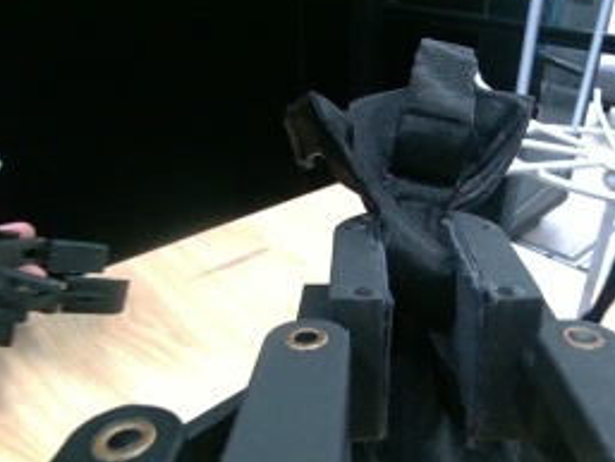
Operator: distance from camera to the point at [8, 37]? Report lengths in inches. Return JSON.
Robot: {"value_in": 35.6}
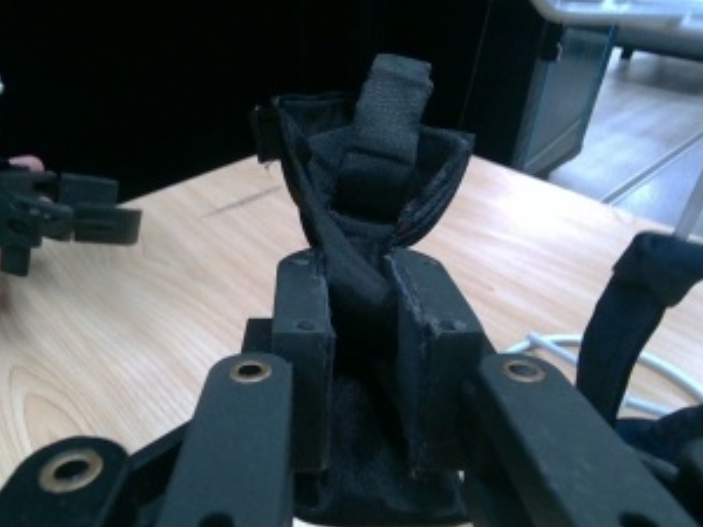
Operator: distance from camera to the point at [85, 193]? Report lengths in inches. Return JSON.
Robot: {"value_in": 14.1}
